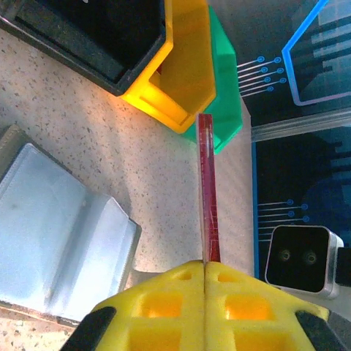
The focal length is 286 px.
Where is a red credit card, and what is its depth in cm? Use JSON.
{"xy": [206, 183], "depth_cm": 8.5}
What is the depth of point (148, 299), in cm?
7.0
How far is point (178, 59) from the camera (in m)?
0.381
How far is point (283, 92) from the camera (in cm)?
82.2
